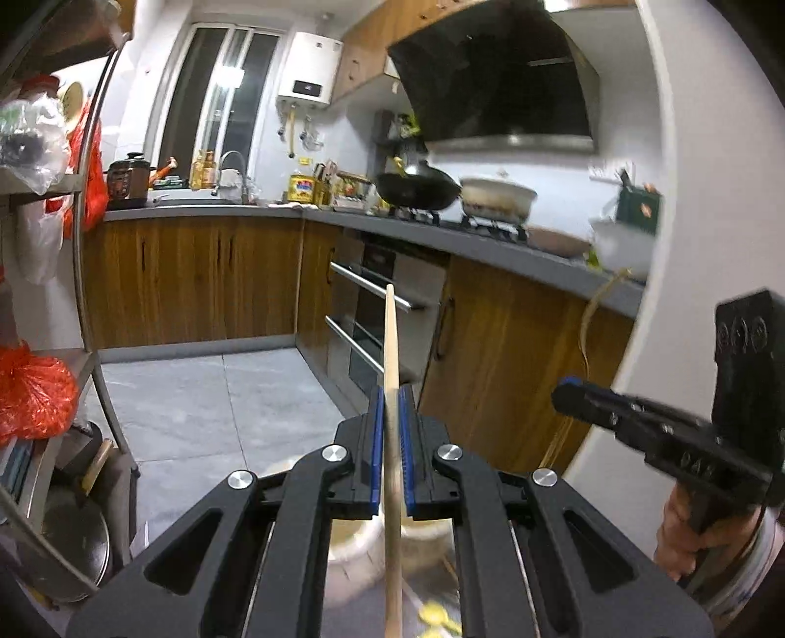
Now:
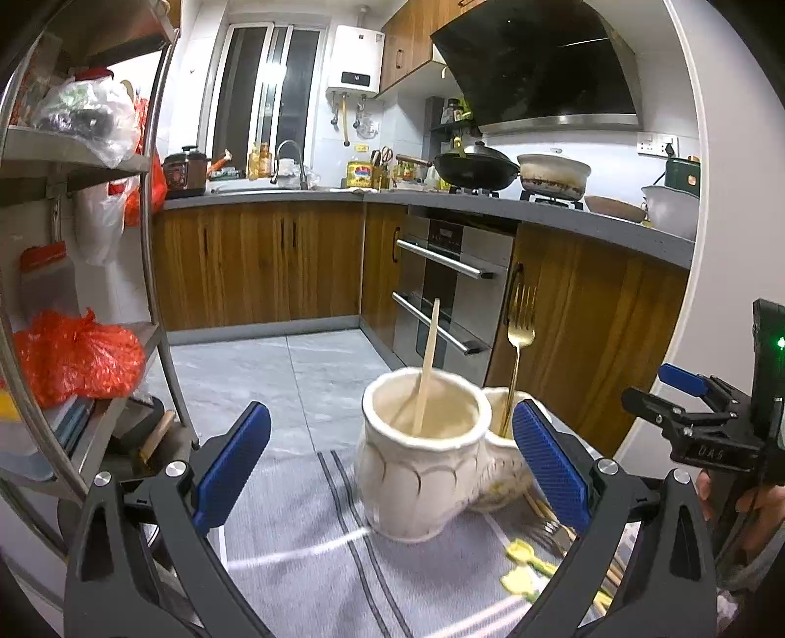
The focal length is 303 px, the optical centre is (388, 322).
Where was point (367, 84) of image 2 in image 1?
[317, 94]
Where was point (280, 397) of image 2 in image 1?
[216, 420]
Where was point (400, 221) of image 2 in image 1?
[335, 242]
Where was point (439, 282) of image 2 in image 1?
[372, 306]
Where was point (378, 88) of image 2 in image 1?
[328, 99]
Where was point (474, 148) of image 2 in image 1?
[416, 169]
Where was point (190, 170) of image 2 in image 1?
[132, 179]
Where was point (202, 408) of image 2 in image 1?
[141, 431]
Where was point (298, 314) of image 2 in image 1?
[233, 332]
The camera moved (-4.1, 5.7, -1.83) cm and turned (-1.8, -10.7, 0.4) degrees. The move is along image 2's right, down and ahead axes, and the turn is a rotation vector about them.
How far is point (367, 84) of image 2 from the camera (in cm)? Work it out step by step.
Match in image 1: (317, 94)
Lens distortion: too large to triangulate
Depth ~ 153.1 cm
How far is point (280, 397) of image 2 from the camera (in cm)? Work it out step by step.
Match in image 1: (216, 420)
Lens distortion: too large to triangulate
Depth ~ 114.5 cm
